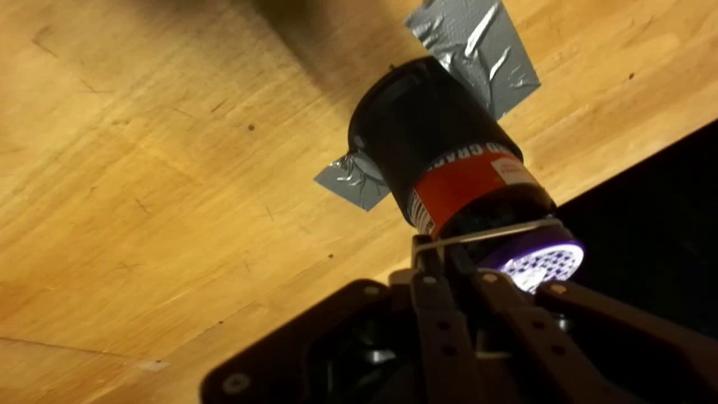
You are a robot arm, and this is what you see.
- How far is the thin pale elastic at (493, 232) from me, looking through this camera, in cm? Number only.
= 19.5
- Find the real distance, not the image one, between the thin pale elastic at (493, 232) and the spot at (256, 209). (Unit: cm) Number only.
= 18.2
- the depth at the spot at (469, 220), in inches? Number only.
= 8.1
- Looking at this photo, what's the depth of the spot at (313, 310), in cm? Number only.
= 11.2
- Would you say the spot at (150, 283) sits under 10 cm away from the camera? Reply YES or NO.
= NO
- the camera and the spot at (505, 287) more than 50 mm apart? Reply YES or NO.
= YES
